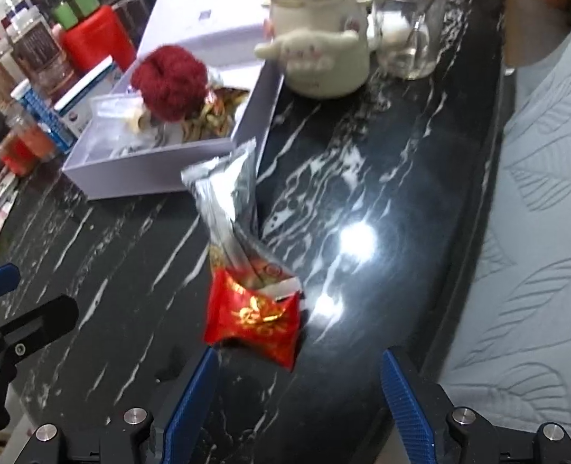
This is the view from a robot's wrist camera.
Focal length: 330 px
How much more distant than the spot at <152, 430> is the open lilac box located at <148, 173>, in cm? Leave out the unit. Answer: 22
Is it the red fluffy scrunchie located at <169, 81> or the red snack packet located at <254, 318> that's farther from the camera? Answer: red fluffy scrunchie
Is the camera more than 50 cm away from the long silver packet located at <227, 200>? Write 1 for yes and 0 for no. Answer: 0
